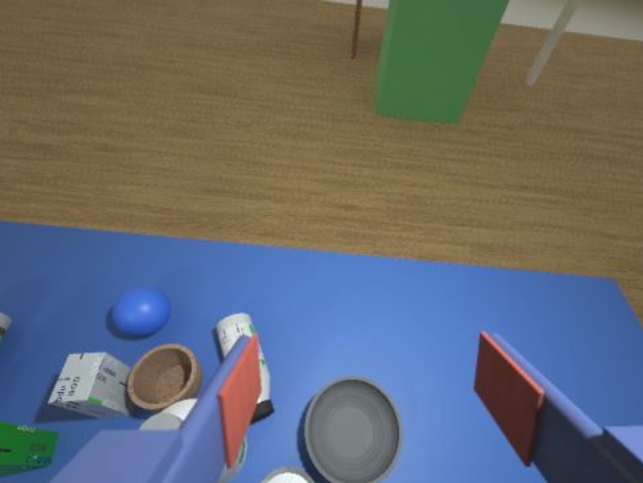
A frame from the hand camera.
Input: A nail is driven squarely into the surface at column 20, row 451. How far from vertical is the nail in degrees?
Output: 90°
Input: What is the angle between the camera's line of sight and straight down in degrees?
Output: 40°
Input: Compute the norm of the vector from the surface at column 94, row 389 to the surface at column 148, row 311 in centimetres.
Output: 10.4cm
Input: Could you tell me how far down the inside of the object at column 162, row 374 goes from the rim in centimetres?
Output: 4.7cm
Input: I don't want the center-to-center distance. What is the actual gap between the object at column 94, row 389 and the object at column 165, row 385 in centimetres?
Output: 1.2cm
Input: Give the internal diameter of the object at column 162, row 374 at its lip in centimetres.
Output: 6.2cm
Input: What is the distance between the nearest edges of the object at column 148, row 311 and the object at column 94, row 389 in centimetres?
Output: 4.4cm
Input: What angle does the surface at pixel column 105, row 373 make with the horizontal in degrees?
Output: 89°
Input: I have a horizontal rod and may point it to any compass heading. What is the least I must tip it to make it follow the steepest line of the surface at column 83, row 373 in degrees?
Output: 0°
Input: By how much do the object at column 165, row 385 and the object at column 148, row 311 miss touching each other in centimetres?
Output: 3.9cm
